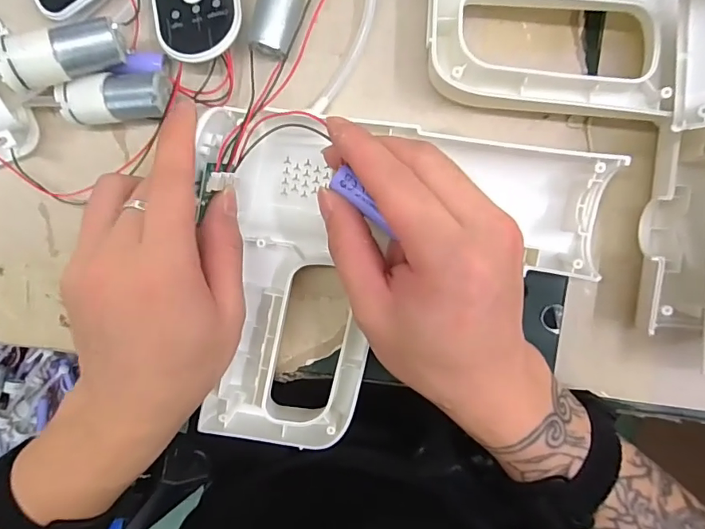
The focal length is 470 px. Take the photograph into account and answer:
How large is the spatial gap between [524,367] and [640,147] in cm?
13.9

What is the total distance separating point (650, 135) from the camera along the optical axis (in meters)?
0.25

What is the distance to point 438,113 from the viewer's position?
0.871 feet

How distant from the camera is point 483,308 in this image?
18.3 centimetres

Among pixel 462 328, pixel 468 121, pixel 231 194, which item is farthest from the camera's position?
pixel 468 121

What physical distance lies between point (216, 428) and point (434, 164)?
0.19 meters

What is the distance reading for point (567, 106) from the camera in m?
0.25

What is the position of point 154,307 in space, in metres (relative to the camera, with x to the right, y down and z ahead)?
(-0.082, 0.018, 0.196)

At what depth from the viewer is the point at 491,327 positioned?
18.9 centimetres

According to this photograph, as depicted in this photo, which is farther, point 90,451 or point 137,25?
point 137,25

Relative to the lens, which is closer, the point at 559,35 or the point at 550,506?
the point at 550,506

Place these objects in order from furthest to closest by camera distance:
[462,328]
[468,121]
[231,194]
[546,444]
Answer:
[468,121] → [231,194] → [546,444] → [462,328]

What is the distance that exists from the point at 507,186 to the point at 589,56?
8.1cm

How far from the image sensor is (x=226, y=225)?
0.23 metres

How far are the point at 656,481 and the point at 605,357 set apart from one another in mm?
65

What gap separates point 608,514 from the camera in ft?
0.75

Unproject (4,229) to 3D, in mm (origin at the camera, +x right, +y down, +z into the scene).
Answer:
(-218, -22, 293)

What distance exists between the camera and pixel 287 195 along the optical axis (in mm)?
276

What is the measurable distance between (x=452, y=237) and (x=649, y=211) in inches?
5.37

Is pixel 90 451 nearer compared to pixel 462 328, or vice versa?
pixel 462 328

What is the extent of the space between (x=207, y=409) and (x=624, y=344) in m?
0.24

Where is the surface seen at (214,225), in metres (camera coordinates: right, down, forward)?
(-0.067, -0.019, 0.230)

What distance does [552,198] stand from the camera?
0.26 meters
